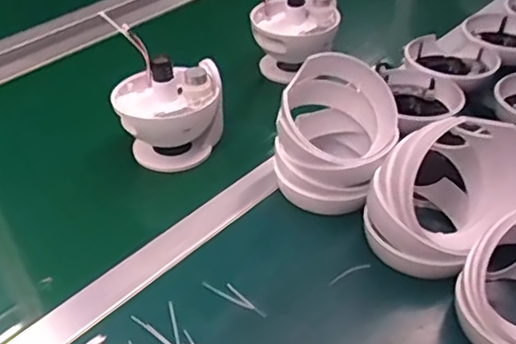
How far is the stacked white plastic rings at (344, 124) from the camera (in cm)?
59.2
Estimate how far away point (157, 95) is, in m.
0.604
